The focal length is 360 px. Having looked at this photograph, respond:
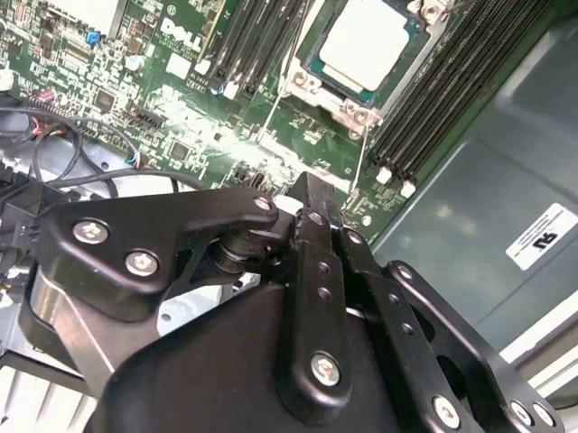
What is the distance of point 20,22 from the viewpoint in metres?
0.221

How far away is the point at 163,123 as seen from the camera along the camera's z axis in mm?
249

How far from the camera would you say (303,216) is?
0.122 m

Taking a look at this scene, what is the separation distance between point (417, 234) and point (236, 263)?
169 millimetres

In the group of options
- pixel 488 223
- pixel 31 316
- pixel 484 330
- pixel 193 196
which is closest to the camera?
pixel 31 316

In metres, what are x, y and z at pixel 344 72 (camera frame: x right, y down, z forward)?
(0.036, -0.089, 0.222)

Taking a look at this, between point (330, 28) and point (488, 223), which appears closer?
point (488, 223)

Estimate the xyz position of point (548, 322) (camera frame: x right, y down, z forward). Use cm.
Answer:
(9.4, 3.9, 12.7)

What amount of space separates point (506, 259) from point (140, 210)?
16.1cm

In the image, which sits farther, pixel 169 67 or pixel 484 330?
pixel 169 67

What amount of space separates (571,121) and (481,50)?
0.251 feet

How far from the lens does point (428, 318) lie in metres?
0.106

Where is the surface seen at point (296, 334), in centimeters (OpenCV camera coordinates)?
(0.2, 2.3, 6.7)

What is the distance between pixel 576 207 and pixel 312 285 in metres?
0.132

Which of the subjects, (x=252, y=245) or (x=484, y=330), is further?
(x=484, y=330)

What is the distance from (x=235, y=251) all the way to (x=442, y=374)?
0.210ft

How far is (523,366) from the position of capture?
136mm

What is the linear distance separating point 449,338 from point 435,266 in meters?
0.116

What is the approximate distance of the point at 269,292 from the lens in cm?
8.4

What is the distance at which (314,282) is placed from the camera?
0.276 feet

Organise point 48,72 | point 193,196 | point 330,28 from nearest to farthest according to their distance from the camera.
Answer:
point 193,196, point 330,28, point 48,72

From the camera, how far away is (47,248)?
0.215 feet

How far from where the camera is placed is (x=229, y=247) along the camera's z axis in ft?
0.357
